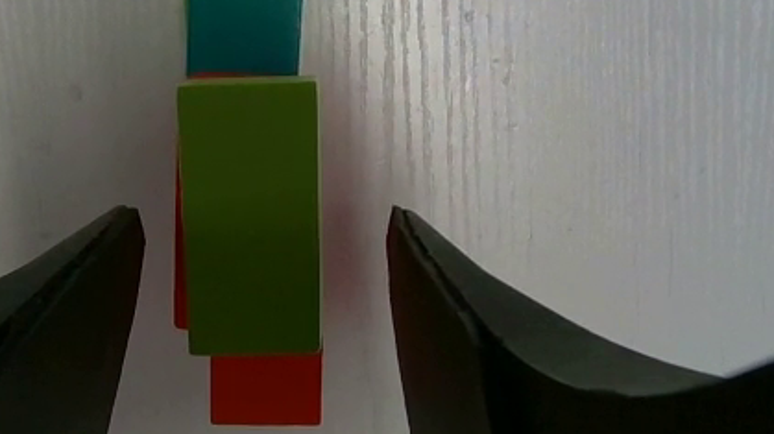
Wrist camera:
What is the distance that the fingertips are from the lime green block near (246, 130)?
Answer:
3.2 centimetres
